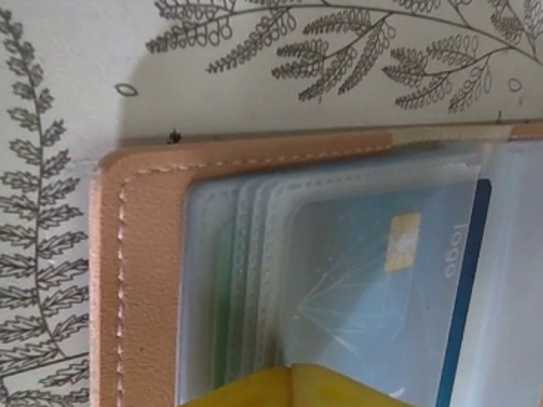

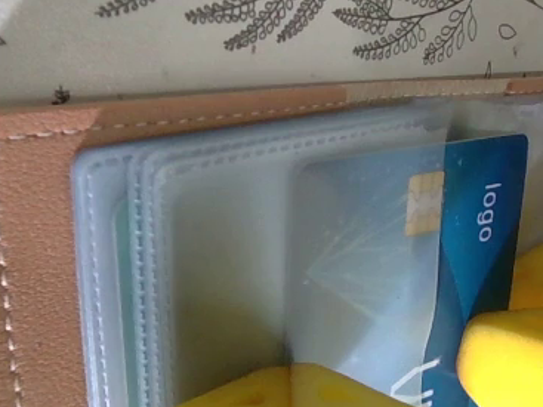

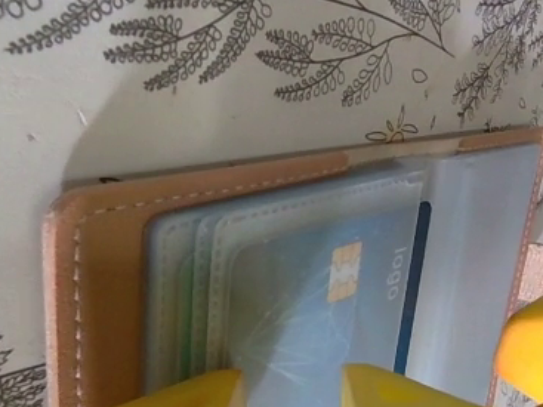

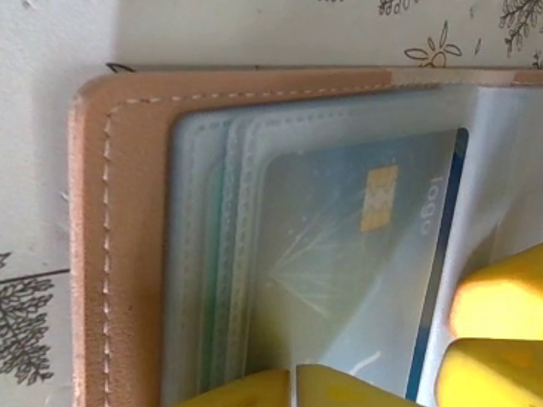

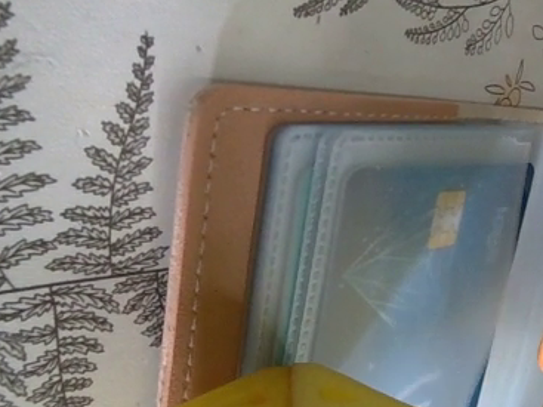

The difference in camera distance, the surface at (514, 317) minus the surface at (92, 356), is seven centimetres.
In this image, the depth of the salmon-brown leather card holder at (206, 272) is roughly nine centimetres.
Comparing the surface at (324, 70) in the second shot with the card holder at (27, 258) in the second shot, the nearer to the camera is the card holder at (27, 258) in the second shot.
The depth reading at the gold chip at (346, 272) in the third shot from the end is eleven centimetres.
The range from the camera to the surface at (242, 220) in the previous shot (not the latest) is eight centimetres.
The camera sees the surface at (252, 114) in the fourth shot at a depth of eight centimetres.
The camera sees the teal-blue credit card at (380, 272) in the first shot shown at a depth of eleven centimetres.
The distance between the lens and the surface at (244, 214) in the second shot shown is eight centimetres.
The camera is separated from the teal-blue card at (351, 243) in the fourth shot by ten centimetres.
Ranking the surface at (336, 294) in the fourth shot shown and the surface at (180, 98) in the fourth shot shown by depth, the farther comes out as the surface at (336, 294) in the fourth shot shown.
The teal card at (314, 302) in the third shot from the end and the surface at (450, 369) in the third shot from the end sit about eight centimetres from each other.
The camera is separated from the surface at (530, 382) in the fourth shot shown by nine centimetres.
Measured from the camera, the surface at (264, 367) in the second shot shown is nine centimetres away.
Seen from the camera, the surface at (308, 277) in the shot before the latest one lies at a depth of ten centimetres.
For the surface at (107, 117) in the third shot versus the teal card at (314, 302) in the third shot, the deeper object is the teal card at (314, 302) in the third shot.
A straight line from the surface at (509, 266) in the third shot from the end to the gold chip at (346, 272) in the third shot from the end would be nine centimetres long.
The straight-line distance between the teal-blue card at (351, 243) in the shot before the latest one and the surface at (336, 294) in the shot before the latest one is one centimetre.
